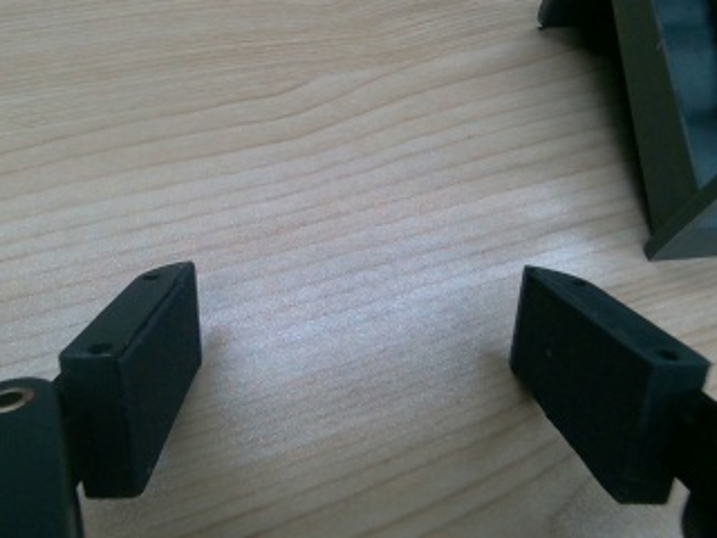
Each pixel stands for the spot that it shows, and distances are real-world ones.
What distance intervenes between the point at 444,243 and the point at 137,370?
0.280 ft

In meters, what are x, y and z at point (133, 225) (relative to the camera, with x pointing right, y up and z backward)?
(-0.059, 0.011, -0.121)

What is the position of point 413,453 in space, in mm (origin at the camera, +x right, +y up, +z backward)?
(11, -39, -103)

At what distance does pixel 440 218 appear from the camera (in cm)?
13.1

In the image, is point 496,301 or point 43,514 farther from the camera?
point 496,301

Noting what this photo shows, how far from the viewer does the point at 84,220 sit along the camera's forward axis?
121 mm

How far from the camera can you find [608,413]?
0.236 ft

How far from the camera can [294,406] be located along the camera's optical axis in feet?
0.344

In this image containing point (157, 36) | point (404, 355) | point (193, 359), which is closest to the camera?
point (193, 359)

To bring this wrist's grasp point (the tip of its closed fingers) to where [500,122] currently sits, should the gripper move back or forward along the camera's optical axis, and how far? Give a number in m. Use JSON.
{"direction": "forward", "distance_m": 0.035}

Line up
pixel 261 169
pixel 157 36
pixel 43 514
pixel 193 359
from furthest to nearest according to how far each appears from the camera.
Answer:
pixel 157 36 → pixel 261 169 → pixel 193 359 → pixel 43 514

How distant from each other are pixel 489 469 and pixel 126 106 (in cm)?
13.7

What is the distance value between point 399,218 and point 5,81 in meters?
0.129

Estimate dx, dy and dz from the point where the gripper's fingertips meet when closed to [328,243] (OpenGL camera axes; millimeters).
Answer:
(-6, 14, -11)

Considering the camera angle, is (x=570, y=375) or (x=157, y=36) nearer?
(x=570, y=375)

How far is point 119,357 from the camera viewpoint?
5.9 cm

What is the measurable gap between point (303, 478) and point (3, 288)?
0.085 meters

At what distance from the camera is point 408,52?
6.32 inches

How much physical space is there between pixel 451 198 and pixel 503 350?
43mm

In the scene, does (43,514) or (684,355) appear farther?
(684,355)

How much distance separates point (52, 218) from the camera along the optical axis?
0.394 ft

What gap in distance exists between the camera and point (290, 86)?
5.87 inches

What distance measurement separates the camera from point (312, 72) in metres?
0.153

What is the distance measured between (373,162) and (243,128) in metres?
0.039

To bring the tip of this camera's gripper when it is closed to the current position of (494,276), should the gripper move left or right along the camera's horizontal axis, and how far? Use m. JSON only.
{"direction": "right", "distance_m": 0.035}

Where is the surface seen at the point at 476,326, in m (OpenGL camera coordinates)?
(0.027, -0.014, -0.118)

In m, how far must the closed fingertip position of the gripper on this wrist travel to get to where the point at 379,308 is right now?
0.008
